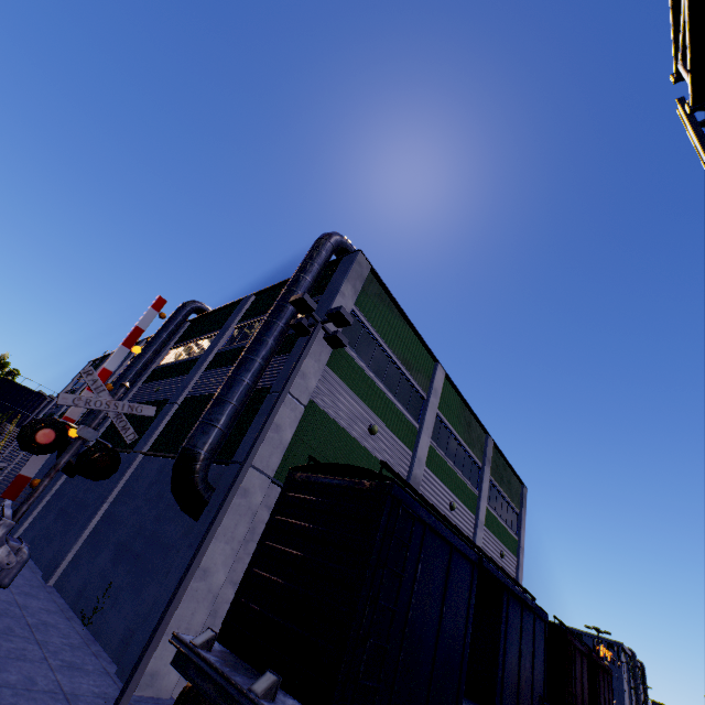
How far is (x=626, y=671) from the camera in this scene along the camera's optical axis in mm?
77688

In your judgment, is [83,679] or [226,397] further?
[226,397]

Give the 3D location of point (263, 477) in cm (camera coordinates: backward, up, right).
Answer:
(-1021, -362, -257)

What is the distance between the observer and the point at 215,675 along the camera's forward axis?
5145 mm

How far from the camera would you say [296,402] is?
11539 mm

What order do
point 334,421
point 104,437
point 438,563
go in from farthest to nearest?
point 104,437 → point 334,421 → point 438,563

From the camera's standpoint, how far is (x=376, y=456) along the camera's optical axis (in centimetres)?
1466

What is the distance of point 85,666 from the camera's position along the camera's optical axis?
7.49 metres

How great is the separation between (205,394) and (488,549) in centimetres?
1932

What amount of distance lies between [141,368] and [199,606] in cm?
1672

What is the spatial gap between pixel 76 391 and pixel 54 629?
102 ft

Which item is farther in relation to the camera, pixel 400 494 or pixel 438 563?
pixel 438 563

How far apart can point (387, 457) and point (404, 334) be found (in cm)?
613

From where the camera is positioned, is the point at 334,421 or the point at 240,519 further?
the point at 334,421

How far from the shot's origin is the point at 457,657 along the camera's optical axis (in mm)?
7637

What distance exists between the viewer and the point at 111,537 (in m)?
12.1

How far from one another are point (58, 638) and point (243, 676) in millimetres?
6427

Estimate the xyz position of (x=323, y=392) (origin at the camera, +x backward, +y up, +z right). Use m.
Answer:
(-12.82, -1.46, -1.06)

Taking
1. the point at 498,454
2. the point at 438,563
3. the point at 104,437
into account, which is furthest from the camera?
the point at 498,454

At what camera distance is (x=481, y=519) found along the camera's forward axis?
21.3 meters

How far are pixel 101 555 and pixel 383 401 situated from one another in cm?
1143

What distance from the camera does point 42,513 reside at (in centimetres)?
1762

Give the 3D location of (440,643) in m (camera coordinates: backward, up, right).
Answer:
(-7.18, -5.94, 1.78)
